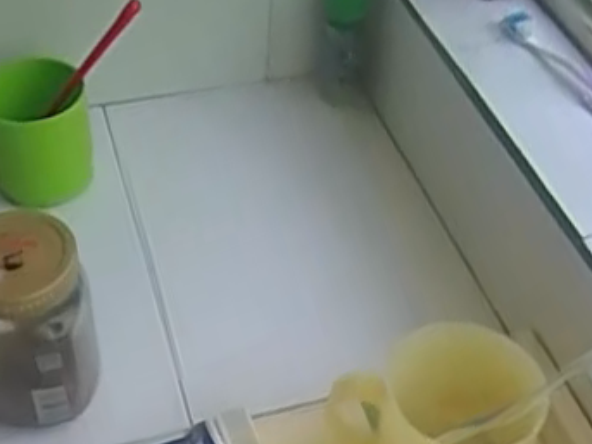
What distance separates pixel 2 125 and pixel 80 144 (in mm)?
63

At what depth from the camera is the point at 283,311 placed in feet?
3.445

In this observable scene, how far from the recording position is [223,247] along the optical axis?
1.020m

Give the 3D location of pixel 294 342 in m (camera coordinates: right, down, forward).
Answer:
(-0.002, 0.130, 1.051)

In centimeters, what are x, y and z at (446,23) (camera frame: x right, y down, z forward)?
(11.5, -15.2, 74.4)

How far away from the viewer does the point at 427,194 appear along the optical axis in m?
0.949

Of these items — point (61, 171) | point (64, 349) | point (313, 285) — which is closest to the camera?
point (64, 349)

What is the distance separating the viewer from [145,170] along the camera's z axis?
0.954 metres

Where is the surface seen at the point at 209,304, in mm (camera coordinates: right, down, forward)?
(-94, 90, 1057)

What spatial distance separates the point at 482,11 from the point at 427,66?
3.84 inches

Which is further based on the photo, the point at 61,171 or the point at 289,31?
the point at 289,31

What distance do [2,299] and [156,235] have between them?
477 mm

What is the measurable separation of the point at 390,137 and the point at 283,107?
10.4cm

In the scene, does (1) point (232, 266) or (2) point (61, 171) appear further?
(1) point (232, 266)

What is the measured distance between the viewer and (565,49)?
2.328ft

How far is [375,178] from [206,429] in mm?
405

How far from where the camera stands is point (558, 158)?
2.085 ft

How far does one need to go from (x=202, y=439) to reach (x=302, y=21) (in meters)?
0.446

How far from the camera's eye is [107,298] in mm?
779

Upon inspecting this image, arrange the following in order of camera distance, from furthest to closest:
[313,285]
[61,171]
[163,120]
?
[313,285] > [163,120] > [61,171]

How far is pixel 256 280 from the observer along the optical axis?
103.9cm

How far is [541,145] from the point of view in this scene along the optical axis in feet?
2.112

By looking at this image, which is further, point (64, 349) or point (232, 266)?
point (232, 266)
